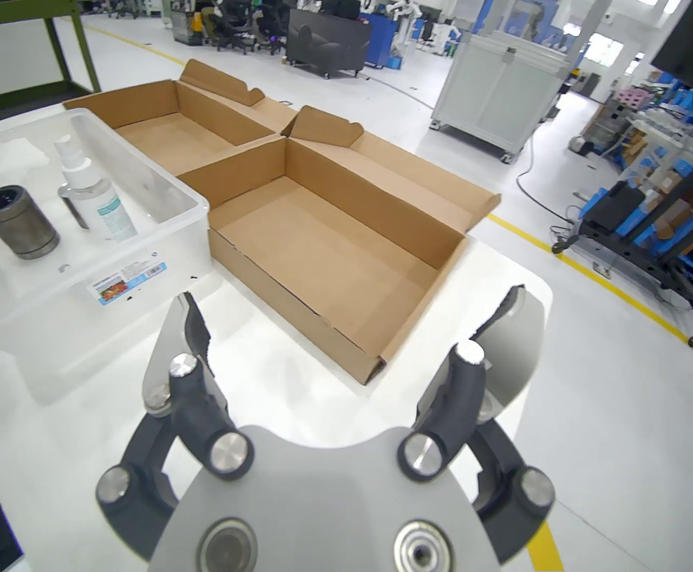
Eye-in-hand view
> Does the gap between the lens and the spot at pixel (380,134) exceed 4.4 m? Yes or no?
no
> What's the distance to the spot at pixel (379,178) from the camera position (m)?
Estimated at 0.452 m.
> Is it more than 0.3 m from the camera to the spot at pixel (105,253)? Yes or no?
no
